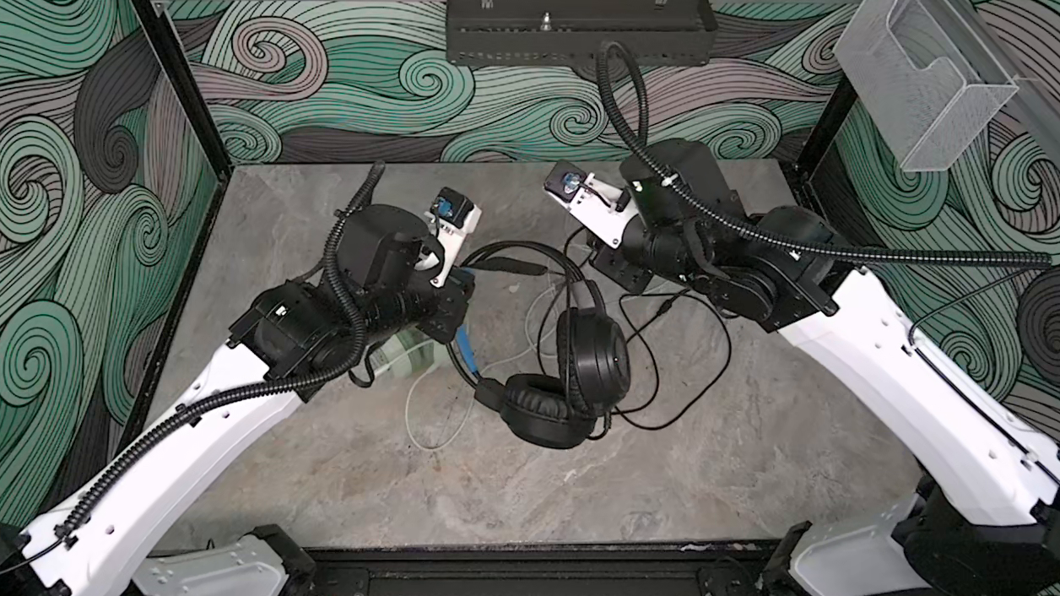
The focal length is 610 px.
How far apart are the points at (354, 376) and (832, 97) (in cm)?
105.0
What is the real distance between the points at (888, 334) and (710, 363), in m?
0.573
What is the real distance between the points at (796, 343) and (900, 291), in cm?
74.1
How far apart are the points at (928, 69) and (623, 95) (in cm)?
49.0
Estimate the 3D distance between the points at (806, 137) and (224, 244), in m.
1.155
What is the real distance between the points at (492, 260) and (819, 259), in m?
0.353
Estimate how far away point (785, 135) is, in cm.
124.9
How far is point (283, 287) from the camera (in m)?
0.495
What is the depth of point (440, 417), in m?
0.908
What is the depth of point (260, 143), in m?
1.253
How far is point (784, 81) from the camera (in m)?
1.152
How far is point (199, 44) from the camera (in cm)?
108.1
